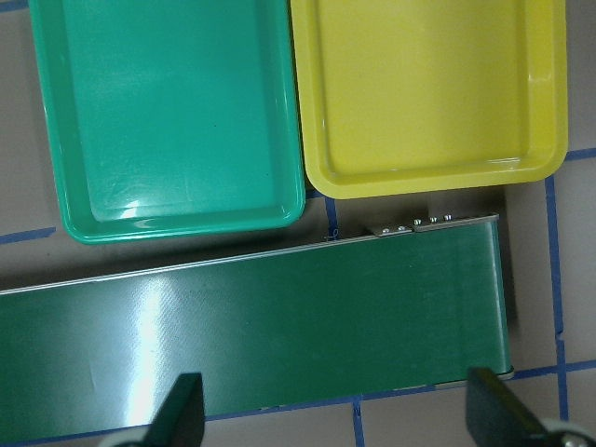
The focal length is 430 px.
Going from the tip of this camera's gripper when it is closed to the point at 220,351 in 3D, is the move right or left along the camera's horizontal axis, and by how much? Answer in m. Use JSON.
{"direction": "left", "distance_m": 0.088}

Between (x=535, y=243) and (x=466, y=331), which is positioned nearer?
(x=466, y=331)

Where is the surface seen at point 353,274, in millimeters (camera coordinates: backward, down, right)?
(-405, 47, 50)

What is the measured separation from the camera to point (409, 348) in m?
0.41

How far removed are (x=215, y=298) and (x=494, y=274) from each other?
0.859 ft

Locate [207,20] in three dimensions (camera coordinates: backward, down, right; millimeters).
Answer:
(-442, -208, -95)

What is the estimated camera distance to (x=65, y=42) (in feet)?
1.45

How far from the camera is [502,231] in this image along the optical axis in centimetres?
47.0

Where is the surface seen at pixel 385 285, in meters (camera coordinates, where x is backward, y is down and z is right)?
(-0.406, 0.058, 0.080)

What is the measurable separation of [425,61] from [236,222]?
25.5 cm

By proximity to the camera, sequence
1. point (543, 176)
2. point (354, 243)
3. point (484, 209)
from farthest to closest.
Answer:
point (484, 209), point (543, 176), point (354, 243)

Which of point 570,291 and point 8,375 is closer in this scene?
point 8,375

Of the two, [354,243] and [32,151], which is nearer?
[354,243]

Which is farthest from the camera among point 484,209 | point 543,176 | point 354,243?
point 484,209

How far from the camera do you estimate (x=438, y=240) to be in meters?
0.40

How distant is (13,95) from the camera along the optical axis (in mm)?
453

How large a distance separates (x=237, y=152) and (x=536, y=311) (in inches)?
14.67

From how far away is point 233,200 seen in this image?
0.46 m

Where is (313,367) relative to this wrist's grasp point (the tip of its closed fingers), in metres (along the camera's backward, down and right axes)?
(-0.255, 0.080, 0.001)

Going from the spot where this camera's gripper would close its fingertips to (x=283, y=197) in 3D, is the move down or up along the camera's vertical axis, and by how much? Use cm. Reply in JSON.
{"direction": "up", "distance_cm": 8.5}

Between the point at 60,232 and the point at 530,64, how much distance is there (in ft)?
1.72

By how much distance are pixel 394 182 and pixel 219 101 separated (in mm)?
199

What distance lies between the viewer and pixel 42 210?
0.47 meters

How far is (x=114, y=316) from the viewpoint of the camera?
0.41m

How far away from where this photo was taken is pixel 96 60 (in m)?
0.45

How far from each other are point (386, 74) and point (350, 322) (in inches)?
10.03

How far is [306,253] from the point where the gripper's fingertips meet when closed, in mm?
244
